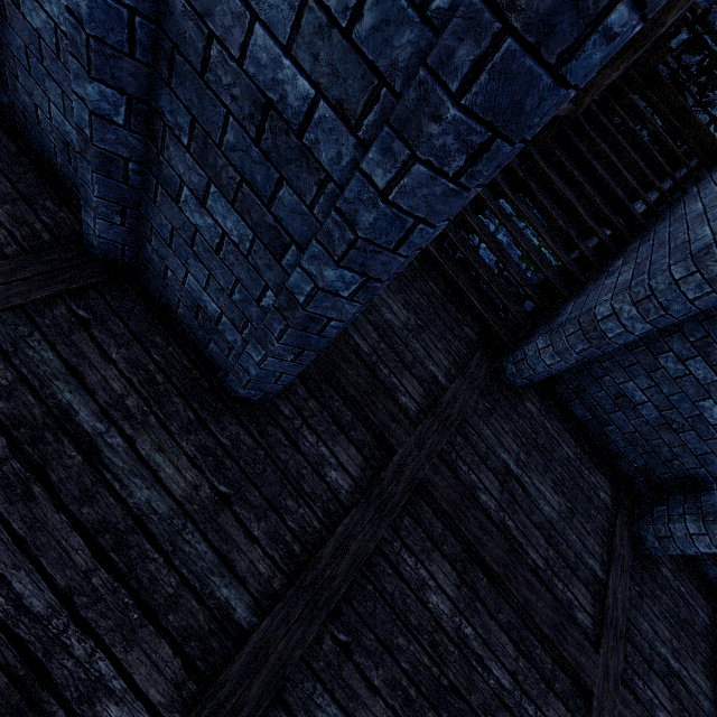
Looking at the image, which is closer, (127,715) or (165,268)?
(127,715)

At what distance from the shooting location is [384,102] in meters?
1.17

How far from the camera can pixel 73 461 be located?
2.21 m

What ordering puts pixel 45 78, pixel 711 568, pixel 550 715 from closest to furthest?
1. pixel 45 78
2. pixel 550 715
3. pixel 711 568

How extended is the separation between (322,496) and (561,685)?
294 centimetres

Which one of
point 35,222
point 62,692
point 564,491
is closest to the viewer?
point 62,692

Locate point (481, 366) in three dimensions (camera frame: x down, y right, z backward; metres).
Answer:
(0.11, 1.65, -4.82)

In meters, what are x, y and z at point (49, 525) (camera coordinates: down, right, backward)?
(0.95, -1.75, -2.04)

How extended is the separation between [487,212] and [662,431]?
496cm

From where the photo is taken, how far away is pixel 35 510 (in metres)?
2.03

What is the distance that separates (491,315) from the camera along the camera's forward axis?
5031 millimetres

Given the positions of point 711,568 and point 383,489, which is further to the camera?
point 711,568

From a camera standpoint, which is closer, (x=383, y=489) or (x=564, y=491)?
(x=383, y=489)

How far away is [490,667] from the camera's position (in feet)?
10.0

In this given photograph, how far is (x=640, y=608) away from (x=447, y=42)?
20.1 ft

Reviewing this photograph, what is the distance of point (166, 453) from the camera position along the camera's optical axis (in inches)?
98.1

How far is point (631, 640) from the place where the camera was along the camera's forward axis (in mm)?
4090

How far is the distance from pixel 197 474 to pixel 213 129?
6.98 feet

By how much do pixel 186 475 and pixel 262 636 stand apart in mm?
1149

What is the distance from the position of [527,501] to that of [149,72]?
16.1 ft

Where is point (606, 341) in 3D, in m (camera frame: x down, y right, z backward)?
(-0.19, 2.77, -4.01)

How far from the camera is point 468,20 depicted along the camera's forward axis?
0.94 m

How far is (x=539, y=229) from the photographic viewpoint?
5301 millimetres
